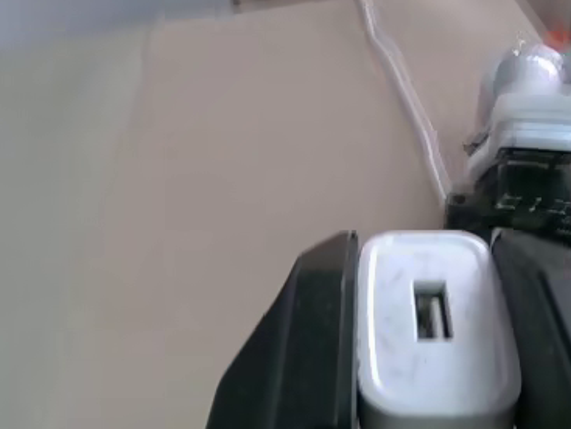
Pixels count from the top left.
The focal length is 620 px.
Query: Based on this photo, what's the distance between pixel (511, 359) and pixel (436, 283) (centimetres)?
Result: 1.6
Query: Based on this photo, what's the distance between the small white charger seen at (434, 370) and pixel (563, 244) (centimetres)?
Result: 24.4
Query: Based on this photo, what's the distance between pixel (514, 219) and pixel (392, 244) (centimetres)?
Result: 21.4
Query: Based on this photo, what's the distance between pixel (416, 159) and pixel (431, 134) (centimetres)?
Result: 3.1
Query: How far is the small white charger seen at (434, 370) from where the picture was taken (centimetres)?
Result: 7.7
